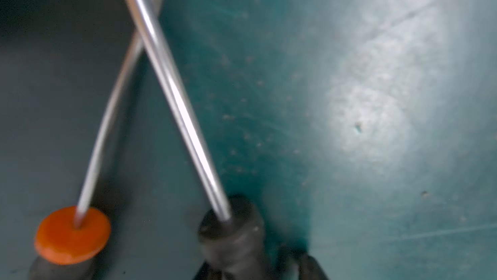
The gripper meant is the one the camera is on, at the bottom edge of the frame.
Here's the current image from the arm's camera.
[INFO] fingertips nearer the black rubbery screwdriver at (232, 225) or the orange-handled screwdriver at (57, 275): the black rubbery screwdriver
